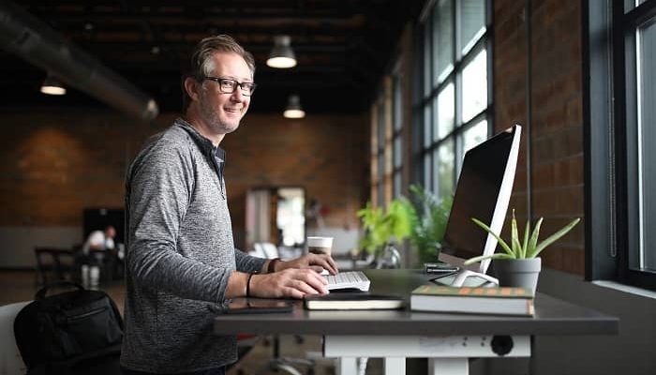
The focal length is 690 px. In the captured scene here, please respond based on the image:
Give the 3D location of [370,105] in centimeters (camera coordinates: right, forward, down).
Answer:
(86, 1391, -166)

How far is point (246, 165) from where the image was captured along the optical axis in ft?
50.3

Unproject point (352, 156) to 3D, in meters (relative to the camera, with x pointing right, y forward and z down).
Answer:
(0.56, 15.55, -0.71)

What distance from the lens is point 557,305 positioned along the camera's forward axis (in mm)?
1623

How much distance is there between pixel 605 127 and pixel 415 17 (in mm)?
5543

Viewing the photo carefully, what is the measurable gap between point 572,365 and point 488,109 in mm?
2177

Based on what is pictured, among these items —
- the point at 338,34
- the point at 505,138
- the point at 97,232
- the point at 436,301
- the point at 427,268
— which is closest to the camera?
the point at 436,301

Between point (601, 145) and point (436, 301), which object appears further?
point (601, 145)

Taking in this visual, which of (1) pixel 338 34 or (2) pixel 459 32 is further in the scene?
(1) pixel 338 34

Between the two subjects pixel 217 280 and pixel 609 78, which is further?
pixel 609 78

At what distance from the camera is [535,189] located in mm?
3432

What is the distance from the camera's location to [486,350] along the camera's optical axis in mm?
1475

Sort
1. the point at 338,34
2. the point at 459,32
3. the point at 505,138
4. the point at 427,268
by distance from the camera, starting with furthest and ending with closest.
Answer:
the point at 338,34 → the point at 459,32 → the point at 427,268 → the point at 505,138

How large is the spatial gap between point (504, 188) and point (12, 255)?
1590 cm

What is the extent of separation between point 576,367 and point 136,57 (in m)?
11.5

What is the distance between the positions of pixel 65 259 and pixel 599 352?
48.6 feet

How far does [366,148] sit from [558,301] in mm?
13333

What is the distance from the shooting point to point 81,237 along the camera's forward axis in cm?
1559

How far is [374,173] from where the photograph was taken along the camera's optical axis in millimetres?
13453

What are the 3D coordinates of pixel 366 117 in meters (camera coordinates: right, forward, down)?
(0.83, 14.76, -1.50)

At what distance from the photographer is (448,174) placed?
6312mm

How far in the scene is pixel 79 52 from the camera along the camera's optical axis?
895cm

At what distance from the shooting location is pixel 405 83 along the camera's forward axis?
8.50m
